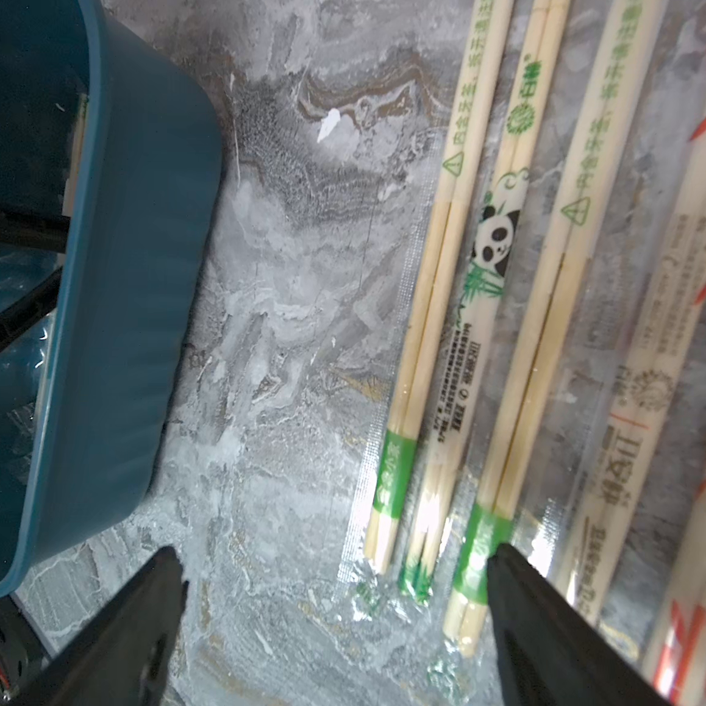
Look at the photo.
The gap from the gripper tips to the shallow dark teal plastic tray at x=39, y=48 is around twenty-seven centimetres.
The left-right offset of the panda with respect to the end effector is five centimetres to the right.
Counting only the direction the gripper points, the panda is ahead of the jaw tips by six centimetres.
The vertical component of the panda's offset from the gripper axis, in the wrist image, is six centimetres up.
